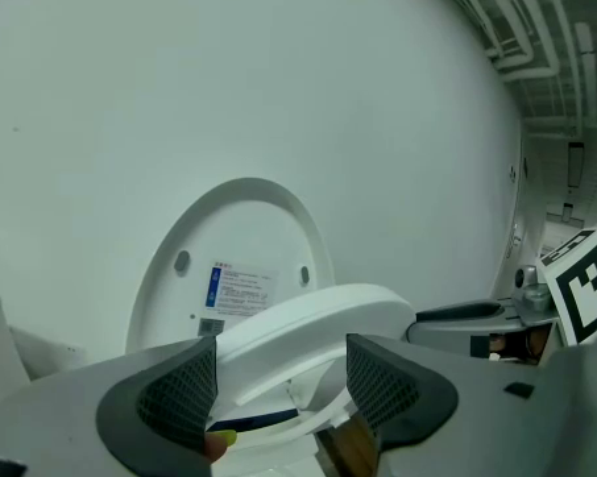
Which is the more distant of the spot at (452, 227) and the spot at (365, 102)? The spot at (452, 227).
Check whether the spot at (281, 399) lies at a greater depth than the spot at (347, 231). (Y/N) N.
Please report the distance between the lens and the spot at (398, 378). Its depth is about 2.1in.
